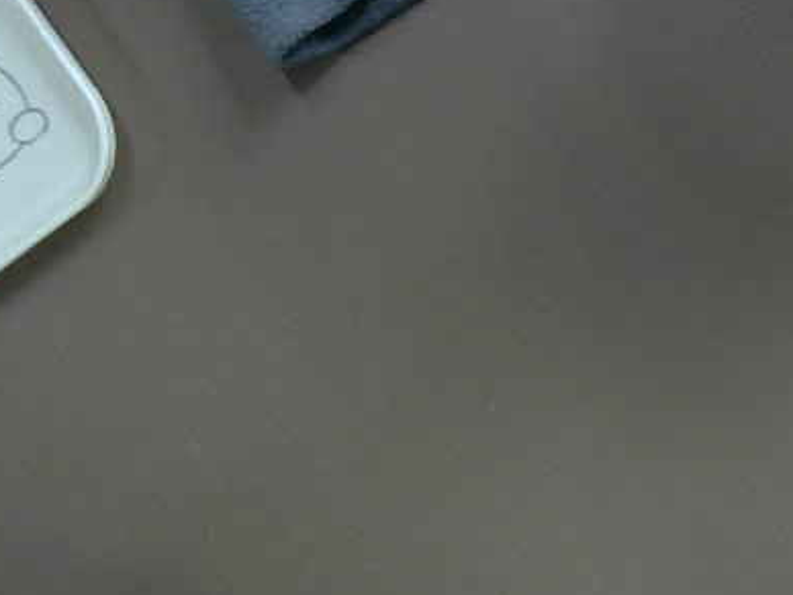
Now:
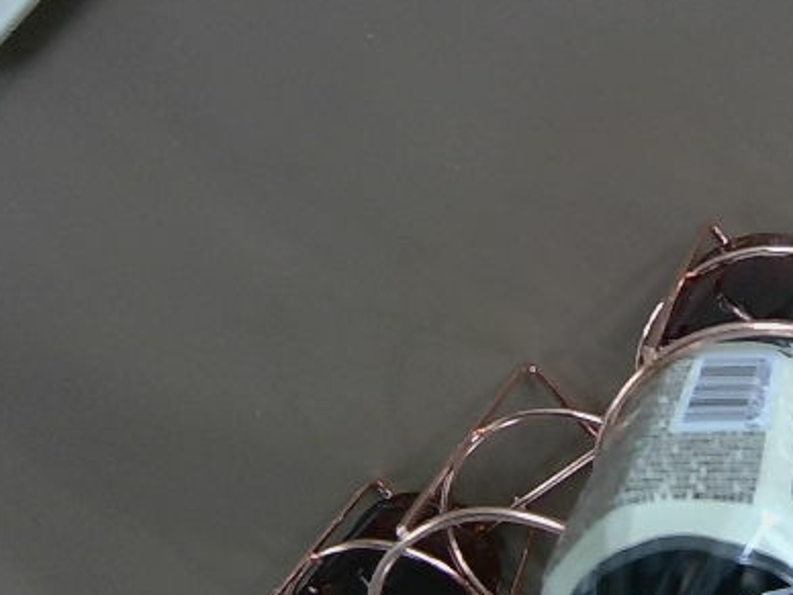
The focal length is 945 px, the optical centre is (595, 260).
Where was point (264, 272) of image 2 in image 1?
out of view
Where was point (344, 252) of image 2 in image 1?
out of view
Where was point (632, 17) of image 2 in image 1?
[188, 510]
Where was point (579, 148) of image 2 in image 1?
out of view
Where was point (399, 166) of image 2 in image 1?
[19, 591]
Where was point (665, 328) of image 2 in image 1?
out of view
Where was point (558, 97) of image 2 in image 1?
[136, 558]
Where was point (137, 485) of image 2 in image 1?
out of view
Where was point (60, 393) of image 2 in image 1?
out of view
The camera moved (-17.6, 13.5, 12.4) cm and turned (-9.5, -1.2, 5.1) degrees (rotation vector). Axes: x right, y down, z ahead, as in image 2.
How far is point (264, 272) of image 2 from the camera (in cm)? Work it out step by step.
In image 1: out of view, so can't triangulate
Depth ≈ 35.9 cm
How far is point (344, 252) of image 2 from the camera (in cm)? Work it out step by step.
In image 1: out of view, so can't triangulate
Depth ≈ 35.3 cm
